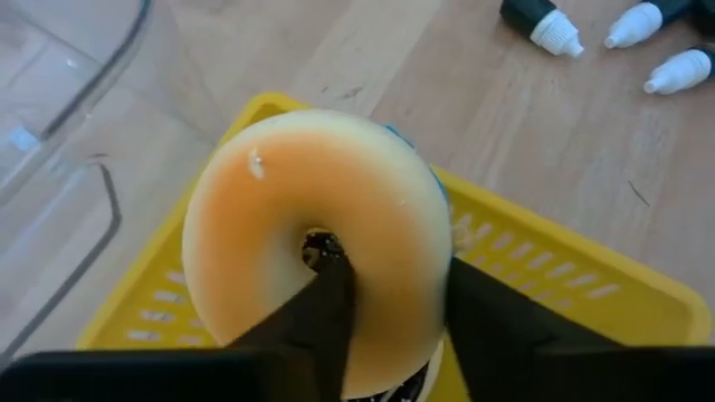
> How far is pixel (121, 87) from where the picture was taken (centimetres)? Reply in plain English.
From where the picture was taken, pixel (121, 87) is about 19.8 cm away.
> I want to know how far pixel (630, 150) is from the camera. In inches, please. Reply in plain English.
From where the picture was taken, pixel (630, 150) is about 6.9 in away.
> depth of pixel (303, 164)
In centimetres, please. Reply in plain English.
Along the camera's viewing axis, pixel (303, 164) is 8.4 cm out.
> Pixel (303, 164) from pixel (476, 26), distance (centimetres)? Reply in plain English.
A straight line from pixel (303, 164) to pixel (476, 26) would be 16.8 cm long.
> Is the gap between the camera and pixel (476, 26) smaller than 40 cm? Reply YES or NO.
YES
